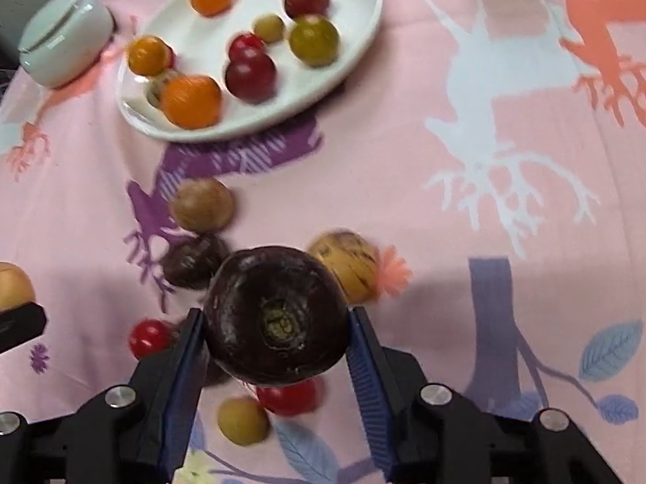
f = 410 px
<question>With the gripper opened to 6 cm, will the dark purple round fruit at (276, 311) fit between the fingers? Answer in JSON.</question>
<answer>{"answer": true}</answer>
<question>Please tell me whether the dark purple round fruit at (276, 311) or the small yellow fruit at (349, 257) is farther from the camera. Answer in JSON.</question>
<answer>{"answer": "small yellow fruit"}</answer>
